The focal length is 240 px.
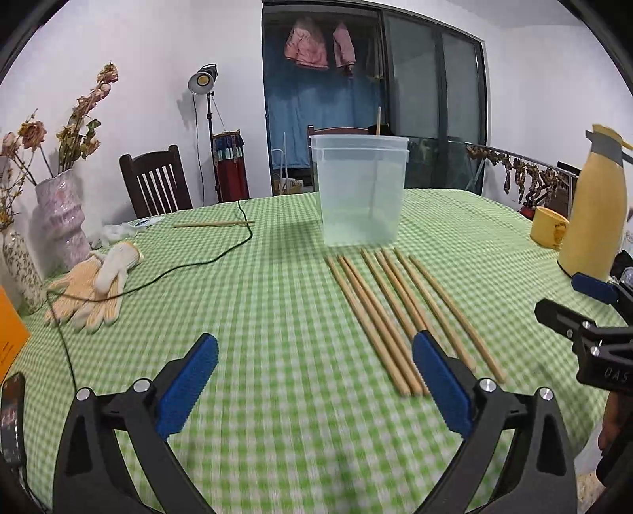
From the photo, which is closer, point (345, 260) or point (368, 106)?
point (345, 260)

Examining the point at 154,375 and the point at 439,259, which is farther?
the point at 439,259

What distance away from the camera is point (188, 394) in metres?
0.074

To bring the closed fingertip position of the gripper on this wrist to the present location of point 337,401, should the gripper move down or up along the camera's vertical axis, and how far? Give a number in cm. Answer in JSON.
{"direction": "down", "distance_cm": 7.0}

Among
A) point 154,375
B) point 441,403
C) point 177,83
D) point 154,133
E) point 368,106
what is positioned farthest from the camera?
point 368,106

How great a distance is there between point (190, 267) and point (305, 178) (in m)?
3.034

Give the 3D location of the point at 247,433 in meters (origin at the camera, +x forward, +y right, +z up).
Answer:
(0.143, -0.048, -0.122)

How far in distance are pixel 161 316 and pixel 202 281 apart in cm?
8.2

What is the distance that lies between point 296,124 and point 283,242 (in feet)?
9.863

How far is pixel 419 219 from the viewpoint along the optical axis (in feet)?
1.628

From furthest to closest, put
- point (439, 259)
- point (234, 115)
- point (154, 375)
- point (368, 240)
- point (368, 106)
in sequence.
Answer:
1. point (368, 106)
2. point (234, 115)
3. point (368, 240)
4. point (439, 259)
5. point (154, 375)

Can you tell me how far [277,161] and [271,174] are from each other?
3.940 ft

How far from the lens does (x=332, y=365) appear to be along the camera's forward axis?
0.653ft

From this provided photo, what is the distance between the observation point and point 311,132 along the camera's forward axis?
42.40 inches

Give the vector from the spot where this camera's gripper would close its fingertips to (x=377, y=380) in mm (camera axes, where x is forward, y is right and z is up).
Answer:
(51, 54, -60)

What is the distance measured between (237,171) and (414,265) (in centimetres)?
159.9

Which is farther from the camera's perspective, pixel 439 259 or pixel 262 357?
pixel 439 259

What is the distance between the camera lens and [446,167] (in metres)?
2.153

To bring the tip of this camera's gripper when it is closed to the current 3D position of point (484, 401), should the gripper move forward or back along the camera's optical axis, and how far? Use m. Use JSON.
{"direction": "back", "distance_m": 0.077}

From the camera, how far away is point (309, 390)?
0.584ft

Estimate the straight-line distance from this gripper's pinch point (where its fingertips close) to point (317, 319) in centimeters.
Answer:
12.3

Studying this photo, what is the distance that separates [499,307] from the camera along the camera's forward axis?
0.238 metres

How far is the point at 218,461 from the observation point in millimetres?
120

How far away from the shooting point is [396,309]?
25.2cm

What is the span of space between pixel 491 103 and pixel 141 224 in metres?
3.233

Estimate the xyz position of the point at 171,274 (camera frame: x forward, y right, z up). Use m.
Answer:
(0.341, -0.225, -0.014)

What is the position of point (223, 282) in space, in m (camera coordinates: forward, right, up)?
(0.317, -0.122, -0.022)
